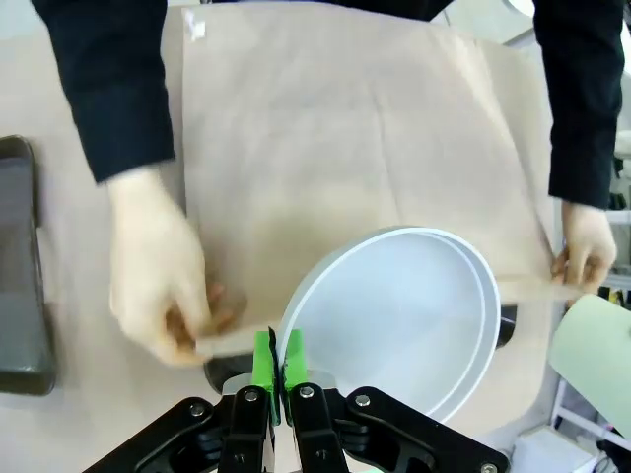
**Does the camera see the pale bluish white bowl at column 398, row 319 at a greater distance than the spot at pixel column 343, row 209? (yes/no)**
No.

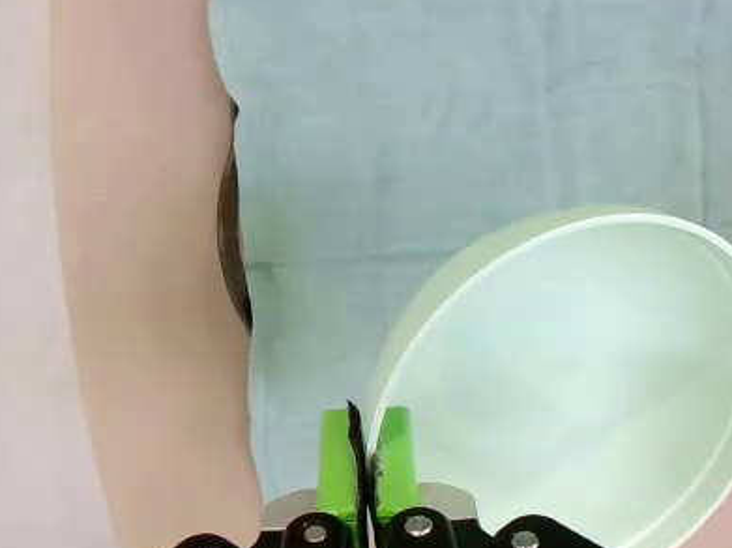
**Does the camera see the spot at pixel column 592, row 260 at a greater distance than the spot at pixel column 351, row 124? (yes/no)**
No.

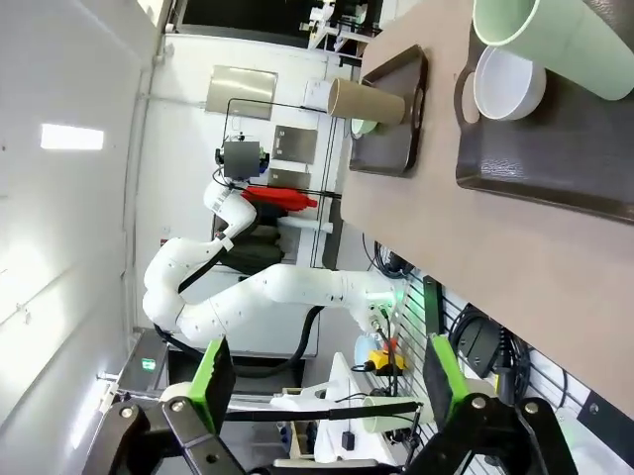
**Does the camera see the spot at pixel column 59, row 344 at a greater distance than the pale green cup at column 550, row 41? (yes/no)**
Yes.

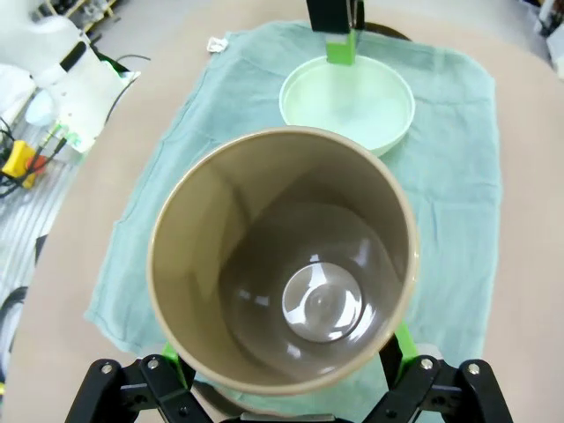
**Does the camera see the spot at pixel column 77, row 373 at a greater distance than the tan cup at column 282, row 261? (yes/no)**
Yes.

